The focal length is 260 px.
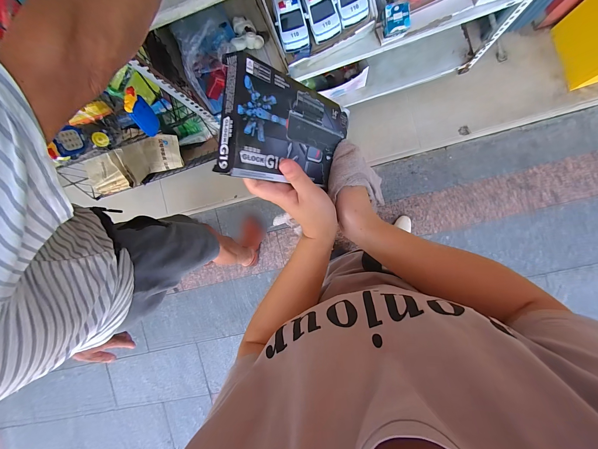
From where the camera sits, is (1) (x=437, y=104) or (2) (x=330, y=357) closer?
(2) (x=330, y=357)

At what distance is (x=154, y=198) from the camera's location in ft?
4.220

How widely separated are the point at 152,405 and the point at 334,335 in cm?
190.4

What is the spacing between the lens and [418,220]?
129.9 cm

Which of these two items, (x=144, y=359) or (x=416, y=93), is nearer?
(x=416, y=93)

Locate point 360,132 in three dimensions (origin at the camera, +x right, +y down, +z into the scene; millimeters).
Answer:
(274, -406, 1164)

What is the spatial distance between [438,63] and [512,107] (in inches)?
14.58

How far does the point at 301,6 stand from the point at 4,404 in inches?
108.12

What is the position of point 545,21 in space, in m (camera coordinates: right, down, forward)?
(0.946, -0.777, 1.006)

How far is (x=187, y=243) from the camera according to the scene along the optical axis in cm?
72.4

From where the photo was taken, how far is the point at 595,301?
1231mm

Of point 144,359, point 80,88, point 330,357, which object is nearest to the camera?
point 330,357

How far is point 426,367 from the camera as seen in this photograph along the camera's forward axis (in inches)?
7.70

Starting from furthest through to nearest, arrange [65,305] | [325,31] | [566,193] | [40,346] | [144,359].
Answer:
[144,359], [566,193], [325,31], [65,305], [40,346]

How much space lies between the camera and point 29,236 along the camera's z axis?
282 mm

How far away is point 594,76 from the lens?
950 mm

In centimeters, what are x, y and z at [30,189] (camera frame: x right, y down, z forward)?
(-27.2, -3.6, 26.7)

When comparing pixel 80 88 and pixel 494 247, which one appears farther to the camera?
pixel 494 247

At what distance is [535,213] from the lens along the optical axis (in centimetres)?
123.5

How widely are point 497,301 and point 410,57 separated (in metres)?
1.096

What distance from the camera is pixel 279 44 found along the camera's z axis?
0.735 m

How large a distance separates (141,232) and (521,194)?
1544 millimetres

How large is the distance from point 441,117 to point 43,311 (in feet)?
4.334
